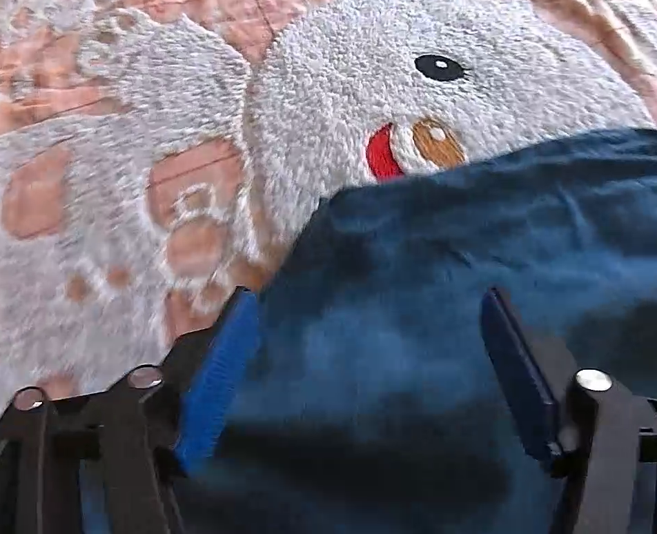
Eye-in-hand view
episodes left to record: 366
Find the distance between the spot at pixel x=440, y=186 and the camera. (Unit: m) Use a full sentence.
Along the camera's viewing axis, the spot at pixel x=440, y=186 is 0.166 metres out.
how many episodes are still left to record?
366 episodes
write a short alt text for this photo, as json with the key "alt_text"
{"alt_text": "an open robot gripper over dark blue cloth, next to a fuzzy white cartoon face on a pink and white fabric"}
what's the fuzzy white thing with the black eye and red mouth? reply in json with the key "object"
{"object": "a cartoon character's face on the fabric"}
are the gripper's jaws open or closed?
open
